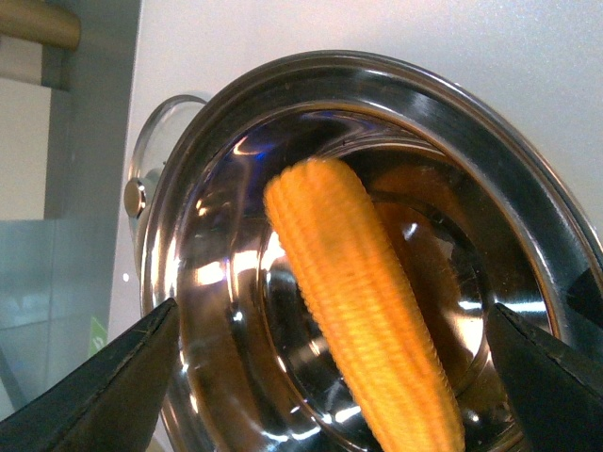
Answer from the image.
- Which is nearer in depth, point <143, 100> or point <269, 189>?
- point <269, 189>
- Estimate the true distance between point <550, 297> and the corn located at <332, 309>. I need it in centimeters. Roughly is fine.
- 10 cm
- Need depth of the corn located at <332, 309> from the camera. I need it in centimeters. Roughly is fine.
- 18 cm
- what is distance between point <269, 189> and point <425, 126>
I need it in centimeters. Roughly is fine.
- 10 cm
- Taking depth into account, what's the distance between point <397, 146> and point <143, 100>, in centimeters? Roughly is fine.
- 36 cm
